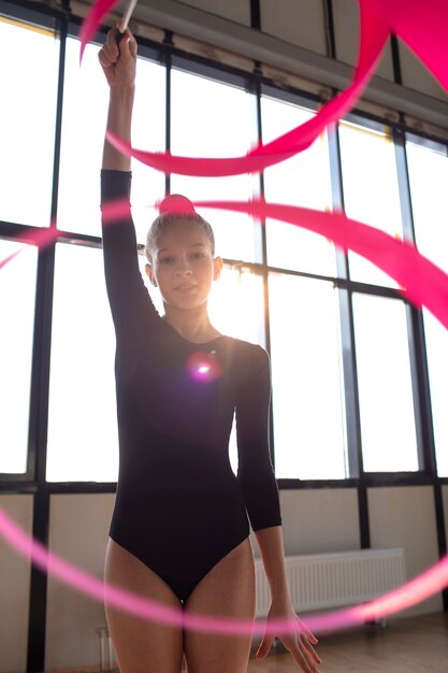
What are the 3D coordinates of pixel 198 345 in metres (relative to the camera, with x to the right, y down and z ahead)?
(-0.05, 0.02, 1.16)

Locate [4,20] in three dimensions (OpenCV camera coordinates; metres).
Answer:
(-1.28, -1.84, 3.57)

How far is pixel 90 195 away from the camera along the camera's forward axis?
3629 mm

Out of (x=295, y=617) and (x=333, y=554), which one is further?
(x=333, y=554)

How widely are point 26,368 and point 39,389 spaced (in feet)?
0.46

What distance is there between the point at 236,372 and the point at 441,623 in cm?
367

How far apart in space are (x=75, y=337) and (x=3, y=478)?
33.4 inches

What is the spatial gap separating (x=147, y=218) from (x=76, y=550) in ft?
6.22

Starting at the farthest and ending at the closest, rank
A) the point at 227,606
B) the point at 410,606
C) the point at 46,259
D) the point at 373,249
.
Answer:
1. the point at 410,606
2. the point at 46,259
3. the point at 373,249
4. the point at 227,606

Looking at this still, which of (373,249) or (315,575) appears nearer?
(373,249)

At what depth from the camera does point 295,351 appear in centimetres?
422

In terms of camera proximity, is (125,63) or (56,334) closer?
(125,63)

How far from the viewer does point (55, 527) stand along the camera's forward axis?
3.12 m

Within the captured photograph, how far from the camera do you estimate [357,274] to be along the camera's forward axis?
4.58 m

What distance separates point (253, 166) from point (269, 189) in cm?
269

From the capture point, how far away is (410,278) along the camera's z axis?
1486 mm

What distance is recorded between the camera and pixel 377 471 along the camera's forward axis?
174 inches

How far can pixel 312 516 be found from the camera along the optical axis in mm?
3969

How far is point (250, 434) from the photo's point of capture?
1146 mm

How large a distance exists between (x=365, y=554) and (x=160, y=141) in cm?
294

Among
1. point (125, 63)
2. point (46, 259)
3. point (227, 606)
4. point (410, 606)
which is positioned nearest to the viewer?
point (227, 606)

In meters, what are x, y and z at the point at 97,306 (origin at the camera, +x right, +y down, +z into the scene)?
(-0.74, -0.17, 3.54)

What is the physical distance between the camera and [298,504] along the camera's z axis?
3.92m
